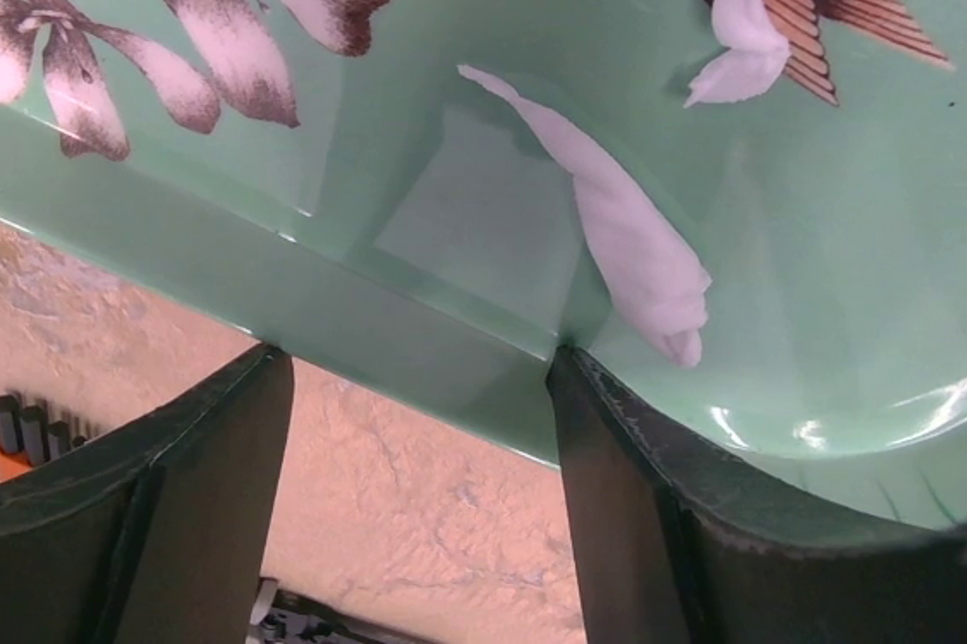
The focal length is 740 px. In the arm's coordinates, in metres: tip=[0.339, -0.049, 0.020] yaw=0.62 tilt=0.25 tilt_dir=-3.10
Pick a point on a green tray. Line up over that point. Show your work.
Green tray: pixel (928, 227)
Going straight down, the gripper lands at: (421, 359)
Gap right in the picture ≈ 0.081 m
Gap up in the picture ≈ 0.042 m
Picture right, in the arm's axes = (cos(yaw), sin(yaw)) = (cos(0.62), sin(0.62)) = (0.814, 0.581)
Picture up, in the arm's axes = (-sin(yaw), cos(yaw)) = (-0.581, 0.814)
Move = gap right × picture right + gap up × picture up = 0.081 × (0.814, 0.581) + 0.042 × (-0.581, 0.814) = (0.042, 0.081) m
New position = tip + move = (0.339, -0.049) + (0.042, 0.081) = (0.381, 0.032) m
Distance to move = √(0.042² + 0.081²) = 0.091 m
Lined up before the move (within 0.02 m)? 0.091 ≥ 0.02, so no
